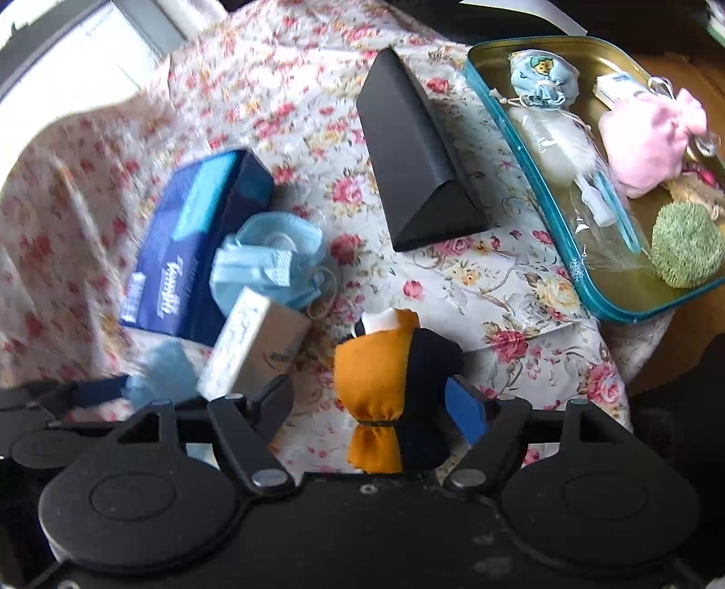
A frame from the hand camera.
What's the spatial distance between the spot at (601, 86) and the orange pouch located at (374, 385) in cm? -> 32.8 cm.
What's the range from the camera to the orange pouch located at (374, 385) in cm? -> 14.9 cm.
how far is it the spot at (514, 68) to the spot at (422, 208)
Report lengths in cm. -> 17.6 cm.
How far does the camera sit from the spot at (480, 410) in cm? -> 10.2 cm.
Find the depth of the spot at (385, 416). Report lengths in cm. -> 14.7 cm.
